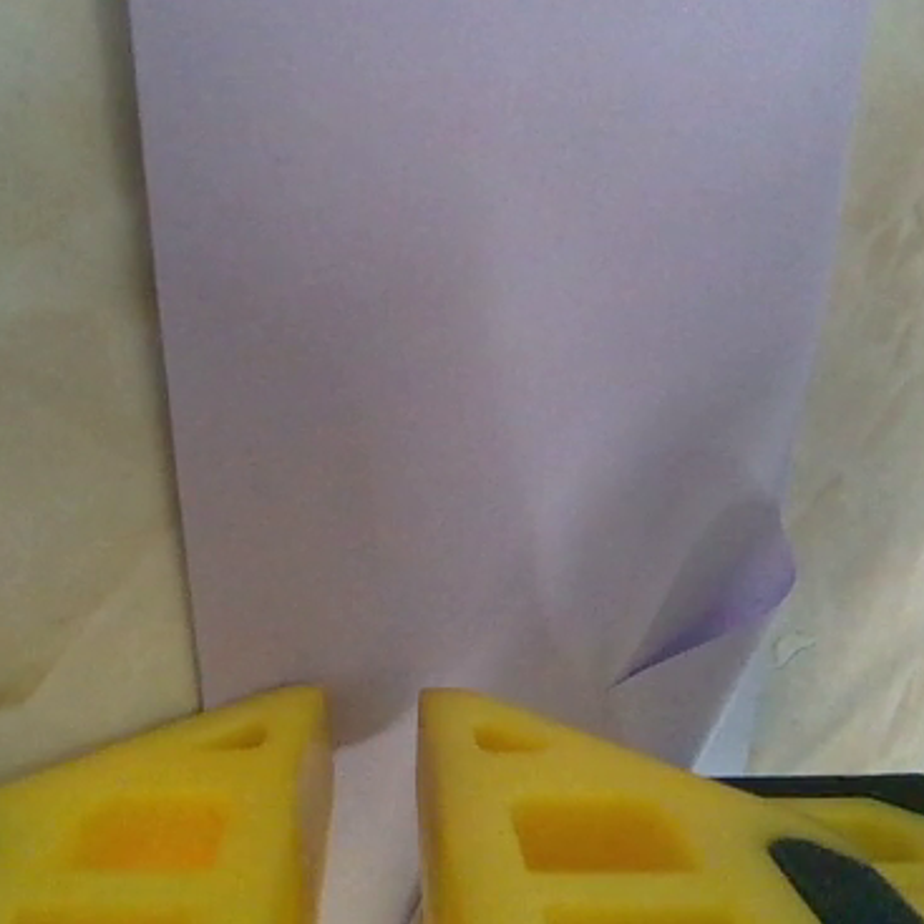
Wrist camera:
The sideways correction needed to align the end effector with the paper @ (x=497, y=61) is 0.011 metres to the right.
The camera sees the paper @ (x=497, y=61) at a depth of 0.086 metres.
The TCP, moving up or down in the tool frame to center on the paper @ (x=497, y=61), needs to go 0.059 metres up.
